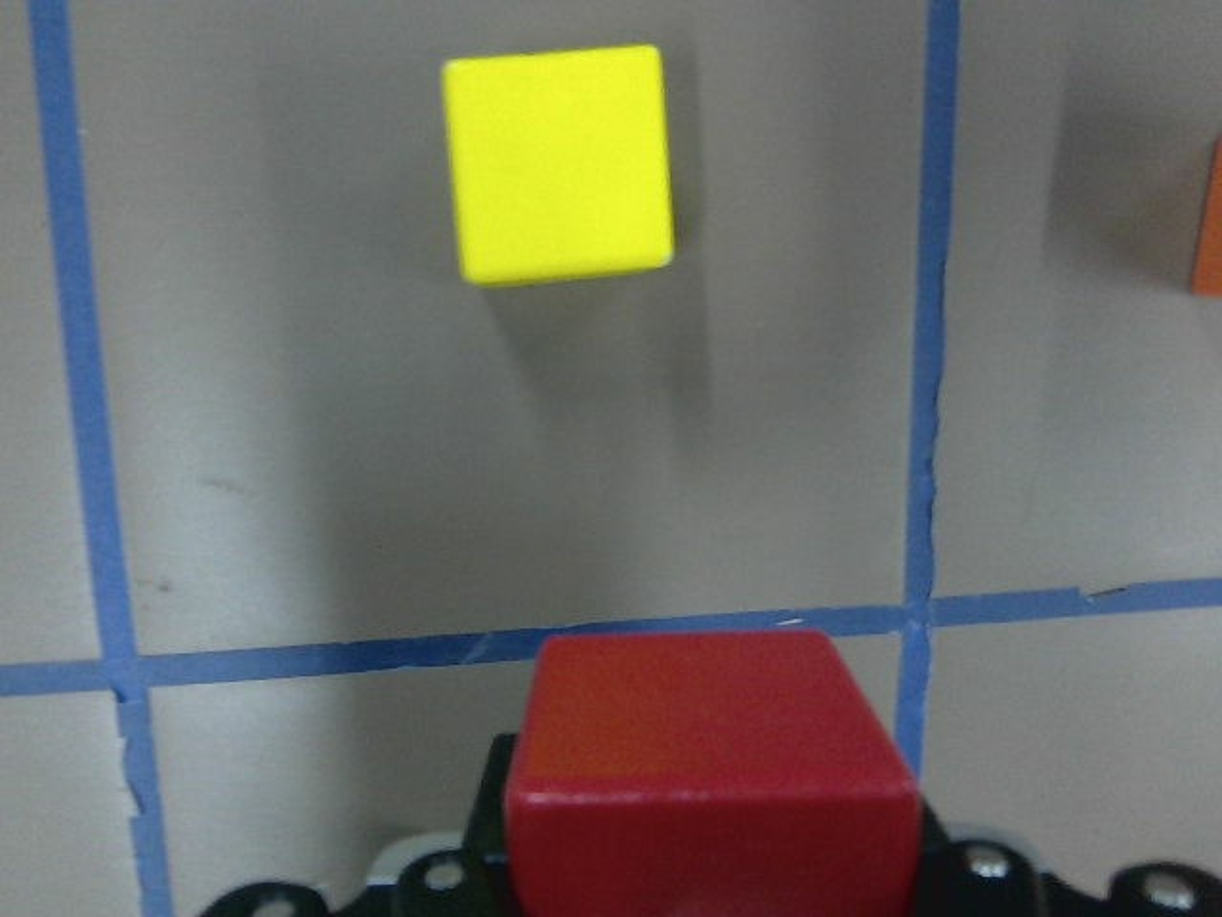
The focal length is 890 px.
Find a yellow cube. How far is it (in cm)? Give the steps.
Position in the image: (558, 132)
Endpoints: (550, 52), (567, 277)
Span in the image = √((567 - 550)² + (277 - 52)²) = 226 px
Real span ≈ 4.9 cm
Distance from the camera = focal length × real span / span in the image = 890 × 4.9 / 226 = 19.3 cm
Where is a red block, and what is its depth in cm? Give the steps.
Position in the image: (701, 774)
Endpoints: (510, 774), (909, 774)
Span in the image = 909 - 510 = 399 px
Real span ≈ 4.9 cm
Distance from the camera = focal length × real span / span in the image = 890 × 4.9 / 399 = 10.9 cm
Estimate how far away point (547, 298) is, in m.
0.250
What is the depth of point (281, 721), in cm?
26.6
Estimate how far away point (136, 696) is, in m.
0.262
